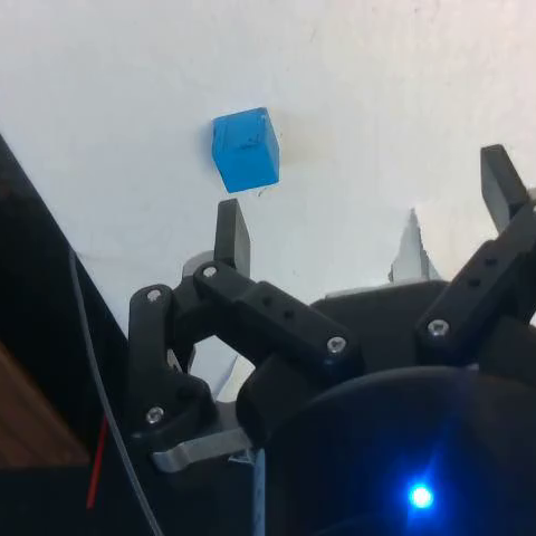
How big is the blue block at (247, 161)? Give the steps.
Actual size ~ 6.7 cm
Opposite edges: (237, 113), (253, 187)
Size in pixels = sqrt((253 - 237)**2 + (187 - 113)**2) = 76 px
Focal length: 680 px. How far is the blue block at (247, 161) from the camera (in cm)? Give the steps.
Distance from the camera = focal length * actual size / size in pixels = 680 * 6.7 / 76 = 59.9 cm
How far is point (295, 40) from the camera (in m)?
0.56
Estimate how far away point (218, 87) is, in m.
0.59
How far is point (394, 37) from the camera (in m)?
0.55
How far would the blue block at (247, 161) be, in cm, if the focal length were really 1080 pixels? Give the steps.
Distance from the camera = focal length * actual size / size in pixels = 1080 * 6.7 / 76 = 95.2 cm
